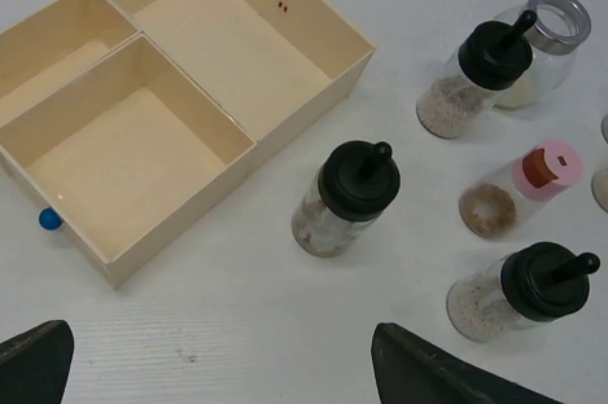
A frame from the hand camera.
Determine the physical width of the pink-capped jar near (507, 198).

0.050 m

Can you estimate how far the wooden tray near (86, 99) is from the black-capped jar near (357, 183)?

0.256 m

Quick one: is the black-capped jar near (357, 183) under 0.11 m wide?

Yes

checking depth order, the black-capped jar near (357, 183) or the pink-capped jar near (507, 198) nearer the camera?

The black-capped jar

